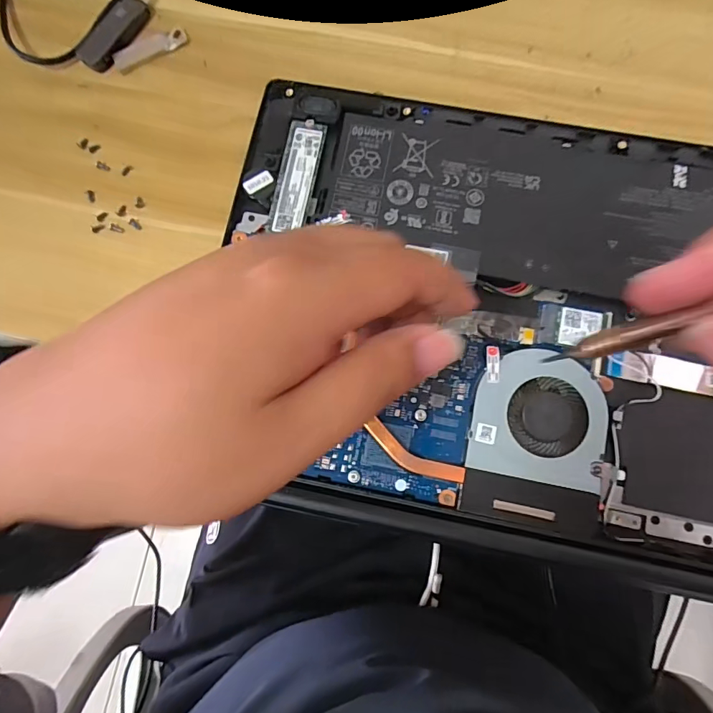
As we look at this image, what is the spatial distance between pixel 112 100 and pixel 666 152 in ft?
1.12

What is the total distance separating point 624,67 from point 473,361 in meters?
0.21

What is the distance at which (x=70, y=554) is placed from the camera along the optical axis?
0.13 metres

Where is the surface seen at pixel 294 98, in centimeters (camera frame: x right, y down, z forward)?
(-3.8, -15.6, 27.4)

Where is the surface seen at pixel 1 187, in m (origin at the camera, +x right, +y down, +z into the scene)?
(-0.213, -0.101, 0.270)

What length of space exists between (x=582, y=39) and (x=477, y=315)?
0.19 m

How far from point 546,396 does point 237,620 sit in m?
0.29

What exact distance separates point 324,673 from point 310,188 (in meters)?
0.29

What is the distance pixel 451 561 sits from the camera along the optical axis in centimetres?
36.4

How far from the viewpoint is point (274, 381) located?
11.4 cm

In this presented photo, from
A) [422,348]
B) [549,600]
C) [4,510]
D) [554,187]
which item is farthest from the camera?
[549,600]

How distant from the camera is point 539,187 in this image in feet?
0.85

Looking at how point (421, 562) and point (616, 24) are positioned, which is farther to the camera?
point (421, 562)

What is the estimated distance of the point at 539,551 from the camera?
0.770 ft

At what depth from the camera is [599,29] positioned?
0.28 meters

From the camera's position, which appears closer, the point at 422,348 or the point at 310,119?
the point at 422,348

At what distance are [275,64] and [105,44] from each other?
0.355 ft

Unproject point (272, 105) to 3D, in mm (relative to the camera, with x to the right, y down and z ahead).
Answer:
(-51, -153, 276)

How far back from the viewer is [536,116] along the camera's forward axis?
277mm

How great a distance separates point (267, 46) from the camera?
0.934 feet

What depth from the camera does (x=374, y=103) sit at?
27.4 cm

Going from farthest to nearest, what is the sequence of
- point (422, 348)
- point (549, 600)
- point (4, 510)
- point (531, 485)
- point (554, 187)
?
1. point (549, 600)
2. point (554, 187)
3. point (531, 485)
4. point (422, 348)
5. point (4, 510)
